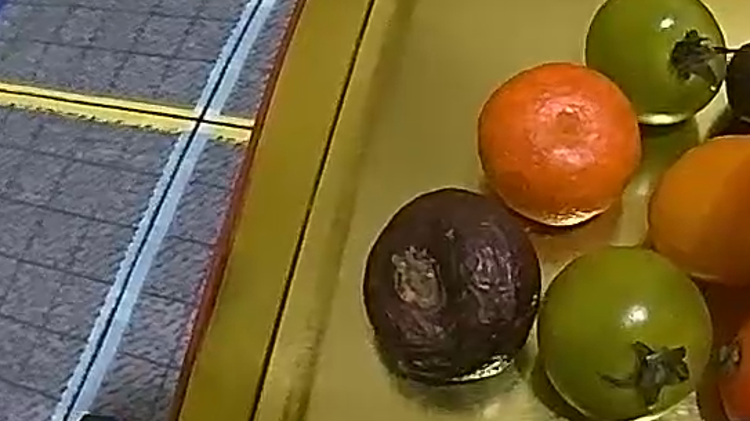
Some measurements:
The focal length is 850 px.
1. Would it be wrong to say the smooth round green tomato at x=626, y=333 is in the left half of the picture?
Yes.
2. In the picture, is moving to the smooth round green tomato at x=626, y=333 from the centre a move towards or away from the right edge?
Towards.
